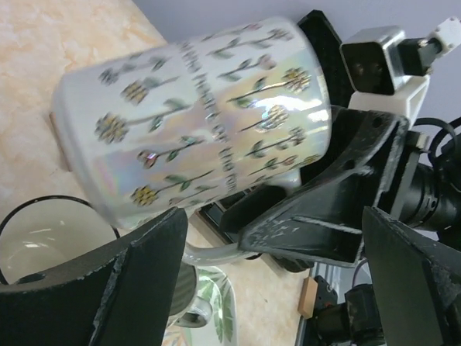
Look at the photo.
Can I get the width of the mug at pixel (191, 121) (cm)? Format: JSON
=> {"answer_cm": 7.7}
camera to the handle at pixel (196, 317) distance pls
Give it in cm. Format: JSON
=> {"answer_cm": 39.0}
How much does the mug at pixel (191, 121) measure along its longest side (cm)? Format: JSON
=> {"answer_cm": 11.8}
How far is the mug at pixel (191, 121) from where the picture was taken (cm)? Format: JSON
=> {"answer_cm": 14.2}
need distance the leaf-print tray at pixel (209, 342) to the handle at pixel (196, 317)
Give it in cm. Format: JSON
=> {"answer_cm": 5.5}
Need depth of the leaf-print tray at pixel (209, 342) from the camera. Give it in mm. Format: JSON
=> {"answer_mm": 420}
